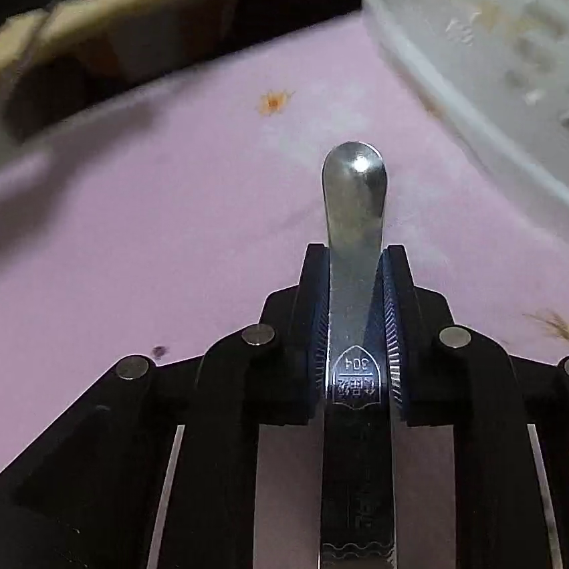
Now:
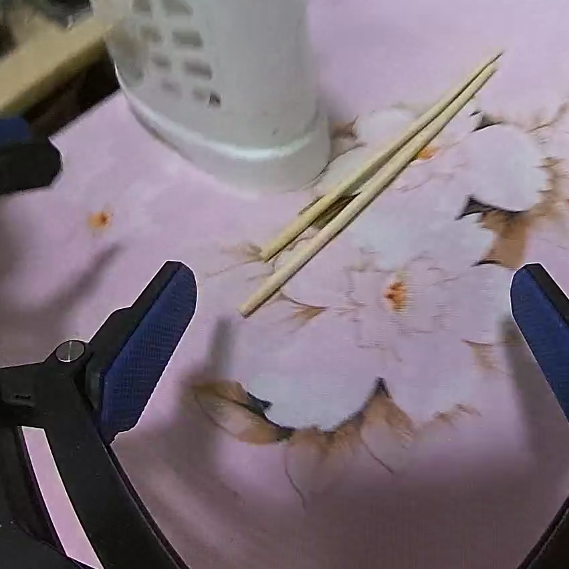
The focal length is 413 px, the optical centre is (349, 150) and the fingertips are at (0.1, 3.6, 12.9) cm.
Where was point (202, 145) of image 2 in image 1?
[512, 160]
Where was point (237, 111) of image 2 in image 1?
out of view
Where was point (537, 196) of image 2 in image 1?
out of view
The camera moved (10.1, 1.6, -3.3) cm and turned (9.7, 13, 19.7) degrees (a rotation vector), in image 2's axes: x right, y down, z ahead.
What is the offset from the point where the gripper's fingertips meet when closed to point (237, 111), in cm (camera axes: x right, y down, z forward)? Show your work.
In image 1: out of view, so can't triangulate
Estimated depth: about 16.2 cm
Right of the camera = (x - centre x) * depth / focal length = (237 - 349) * 16.2 / 413 = -4.4 cm
Down from the camera = (y - centre y) * depth / focal length = (111 - 150) * 16.2 / 413 = -1.5 cm
From the fingertips = (right, down, depth) - fingertips = (-4.4, -1.5, 16.2) - (0.1, 3.6, 12.9) = (-4.5, -5.1, 3.3) cm
Between the fingers? no
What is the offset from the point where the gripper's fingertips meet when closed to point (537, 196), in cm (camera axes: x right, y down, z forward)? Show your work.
In image 1: out of view, so can't triangulate
Estimated depth: about 16.6 cm
Right of the camera: about 8.2 cm
Down from the camera: about 2.0 cm
From the fingertips = (right, down, depth) - fingertips = (8.2, 2.0, 16.6) - (0.1, 3.6, 12.9) = (8.1, -1.6, 3.7) cm
Between the fingers? no
